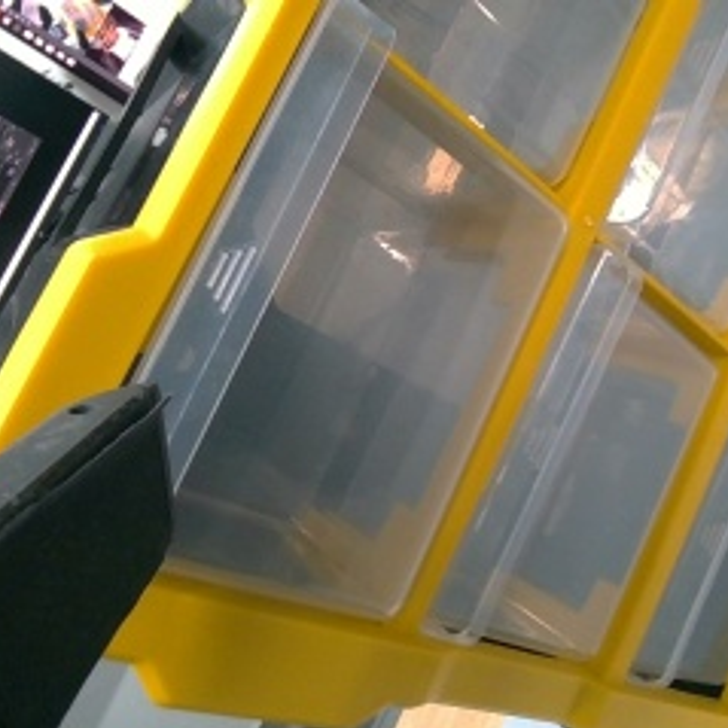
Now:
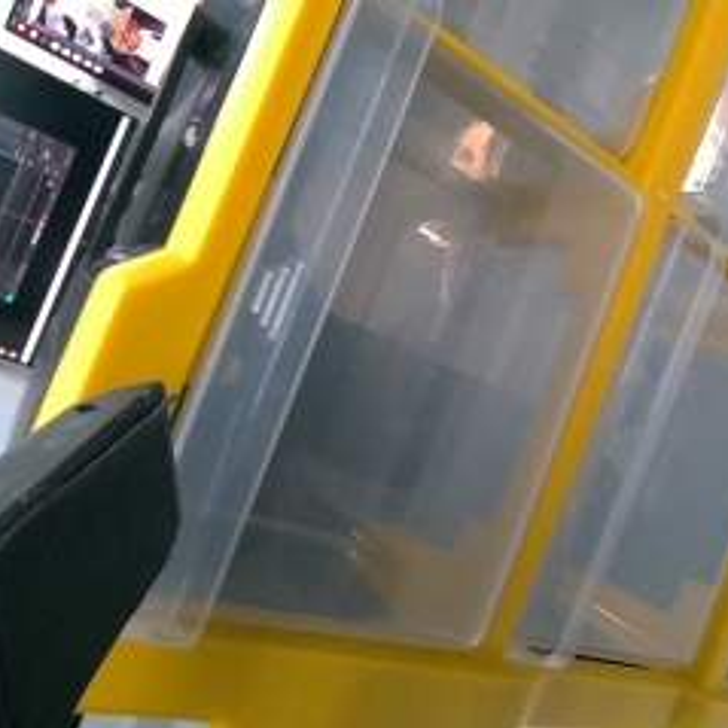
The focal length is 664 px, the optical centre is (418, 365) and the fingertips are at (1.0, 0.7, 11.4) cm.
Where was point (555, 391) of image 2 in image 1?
[481, 391]
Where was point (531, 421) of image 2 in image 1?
[456, 418]
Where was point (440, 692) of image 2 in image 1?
[358, 655]
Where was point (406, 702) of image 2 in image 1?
[324, 662]
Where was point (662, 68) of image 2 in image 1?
[595, 110]
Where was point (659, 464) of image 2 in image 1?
[572, 467]
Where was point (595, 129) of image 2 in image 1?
[534, 159]
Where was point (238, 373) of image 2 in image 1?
[191, 339]
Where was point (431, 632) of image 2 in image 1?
[352, 599]
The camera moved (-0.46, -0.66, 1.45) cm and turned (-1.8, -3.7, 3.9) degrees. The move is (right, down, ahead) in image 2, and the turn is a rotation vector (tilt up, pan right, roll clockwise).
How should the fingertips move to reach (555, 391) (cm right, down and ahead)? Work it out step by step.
Same point in image 1: (481, 391)
Lens distortion: small
With the camera's turn undone = (481, 391) rotated by (1.8, 3.7, -3.9) degrees = (525, 364)
Disparity in x = 525 - 555 = -30 px
Pixels from centre = 525 - 418 = 107 px
Depth = (focal length * move right - pixels from centre * move ahead) / disparity = (664 * (-0.46) - 107 * 1.45) / (-30) = (-305.44 - 155.15) / (-30) = -460.59 / (-30) = 15.4 cm
Right of the camera = (x - centre x) * depth / focal length = (555 - 418) * 15.4 / 664 = 3.2 cm
Down from the camera = (y - centre y) * depth / focal length = (391 - 365) * 15.4 / 664 = 0.6 cm
From the fingertips = (right, down, depth) - fingertips = (3.2, 0.6, 15.4) - (1.0, 0.7, 11.4) = (2.2, -0.1, 4.0) cm
Between the fingers? no
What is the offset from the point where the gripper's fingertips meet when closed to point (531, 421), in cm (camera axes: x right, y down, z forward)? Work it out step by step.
Same point in image 1: (456, 418)
Lens distortion: small
With the camera's turn undone = (456, 418) rotated by (1.8, 3.7, -3.9) degrees = (502, 393)
Disparity in x = 502 - 531 = -29 px
Pixels from centre = 502 - 418 = 84 px
Depth = (focal length * move right - pixels from centre * move ahead) / disparity = (664 * (-0.46) - 84 * 1.45) / (-29) = (-305.44 - 121.8) / (-29) = -427.24 / (-29) = 14.7 cm
Right of the camera = (x - centre x) * depth / focal length = (531 - 418) * 14.7 / 664 = 2.5 cm
Down from the camera = (y - centre y) * depth / focal length = (421 - 365) * 14.7 / 664 = 1.2 cm
From the fingertips = (right, down, depth) - fingertips = (2.5, 1.2, 14.7) - (1.0, 0.7, 11.4) = (1.5, 0.5, 3.3) cm
Between the fingers? no
